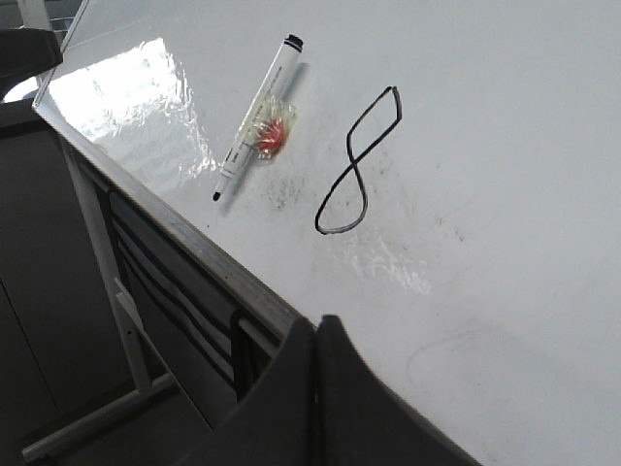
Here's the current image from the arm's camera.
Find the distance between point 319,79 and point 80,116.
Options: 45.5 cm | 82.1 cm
45.5 cm
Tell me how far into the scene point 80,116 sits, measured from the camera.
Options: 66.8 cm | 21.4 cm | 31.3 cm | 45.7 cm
66.8 cm
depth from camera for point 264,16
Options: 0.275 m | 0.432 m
0.432 m
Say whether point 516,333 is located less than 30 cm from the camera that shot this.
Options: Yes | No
Yes
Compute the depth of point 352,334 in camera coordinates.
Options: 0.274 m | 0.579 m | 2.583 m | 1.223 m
0.274 m
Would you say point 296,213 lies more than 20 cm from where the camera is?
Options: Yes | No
Yes
